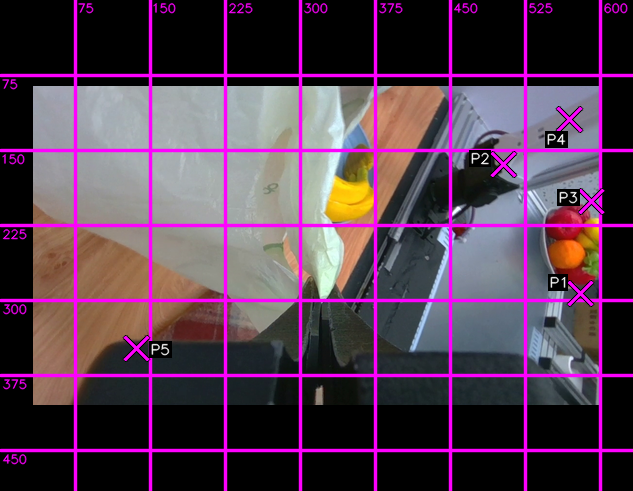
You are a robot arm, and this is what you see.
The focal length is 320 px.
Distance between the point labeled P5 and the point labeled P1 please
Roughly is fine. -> 395 cm
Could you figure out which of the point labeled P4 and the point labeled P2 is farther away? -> the point labeled P2
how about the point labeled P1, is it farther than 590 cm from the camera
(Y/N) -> N
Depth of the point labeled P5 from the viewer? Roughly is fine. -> 3 cm
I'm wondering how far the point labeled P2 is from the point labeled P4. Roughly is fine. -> 9 cm
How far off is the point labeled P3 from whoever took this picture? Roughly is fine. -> 205 cm
